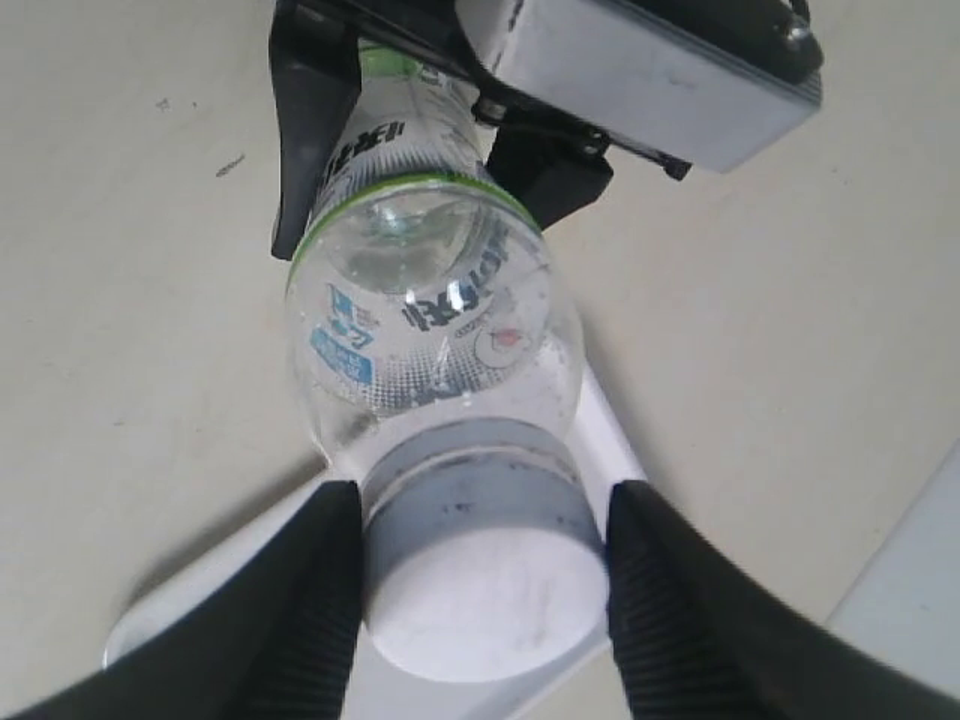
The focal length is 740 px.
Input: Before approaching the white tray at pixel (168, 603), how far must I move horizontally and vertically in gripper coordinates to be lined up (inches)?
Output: 5.4 in to the left; 6.2 in down.
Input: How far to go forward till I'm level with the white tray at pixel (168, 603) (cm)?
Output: 17.0 cm.
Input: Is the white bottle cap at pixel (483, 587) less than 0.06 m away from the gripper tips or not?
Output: Yes.
